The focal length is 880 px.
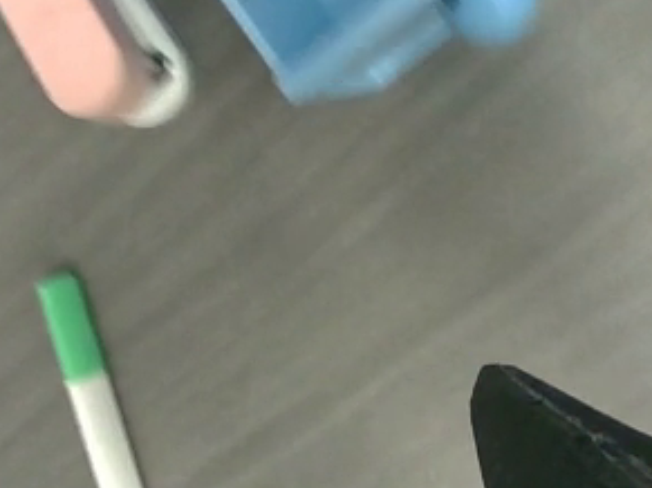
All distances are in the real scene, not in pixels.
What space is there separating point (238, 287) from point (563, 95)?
3.88 inches

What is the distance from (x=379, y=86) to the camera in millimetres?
229

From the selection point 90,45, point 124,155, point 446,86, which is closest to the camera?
point 90,45

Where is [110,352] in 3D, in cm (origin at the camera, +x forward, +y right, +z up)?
(25.8, -6.5, -3.3)

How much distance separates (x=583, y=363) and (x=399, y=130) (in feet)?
0.249

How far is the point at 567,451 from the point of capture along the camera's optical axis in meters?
0.114

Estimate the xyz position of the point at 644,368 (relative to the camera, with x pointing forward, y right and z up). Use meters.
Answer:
(0.228, 0.079, -0.031)

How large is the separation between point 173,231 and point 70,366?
0.050 meters

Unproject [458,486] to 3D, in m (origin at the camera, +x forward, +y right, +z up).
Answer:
(0.243, 0.036, -0.066)

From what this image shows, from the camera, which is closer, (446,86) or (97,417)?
(446,86)

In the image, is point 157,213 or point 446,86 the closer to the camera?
point 446,86

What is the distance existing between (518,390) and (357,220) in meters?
0.110

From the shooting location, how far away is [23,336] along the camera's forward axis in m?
0.263

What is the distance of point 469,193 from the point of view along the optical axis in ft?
0.755

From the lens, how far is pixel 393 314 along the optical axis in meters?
0.239

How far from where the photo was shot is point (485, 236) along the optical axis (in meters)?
0.231

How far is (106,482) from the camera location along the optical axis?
25.4 centimetres

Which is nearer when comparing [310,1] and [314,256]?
[310,1]

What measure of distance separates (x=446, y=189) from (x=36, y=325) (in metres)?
0.129

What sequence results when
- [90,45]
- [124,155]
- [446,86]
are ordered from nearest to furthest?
[90,45]
[446,86]
[124,155]

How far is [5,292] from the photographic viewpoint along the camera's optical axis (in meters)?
0.262

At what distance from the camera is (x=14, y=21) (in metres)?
0.209

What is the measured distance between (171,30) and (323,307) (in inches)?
3.40
